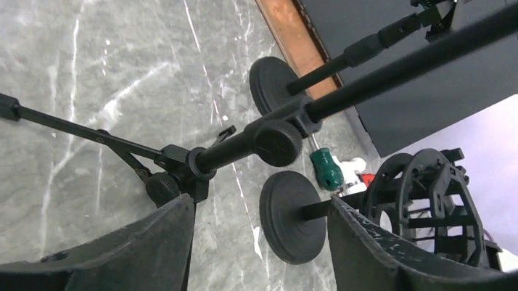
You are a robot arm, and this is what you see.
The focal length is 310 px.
(1) Along the tool's pointing axis, how far past the tip is the green screwdriver near (329, 173)? Measure in meters.
Solution: 0.182
(2) From fingertips to the wooden board near (275, 3), what's the distance? Measure in meters.
Solution: 0.419
(3) left or right of the gripper, the green screwdriver near (329, 173)?
Solution: right
